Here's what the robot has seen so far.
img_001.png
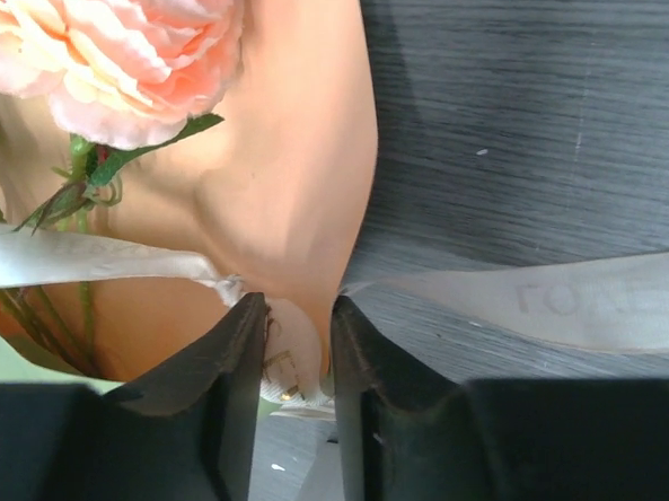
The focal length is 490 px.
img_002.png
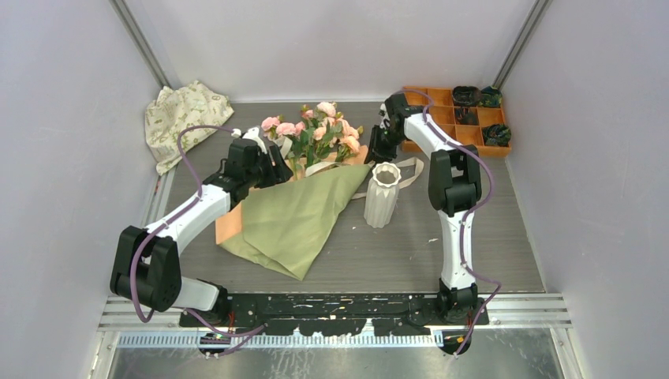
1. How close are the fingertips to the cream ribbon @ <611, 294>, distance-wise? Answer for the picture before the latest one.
0.090 m.
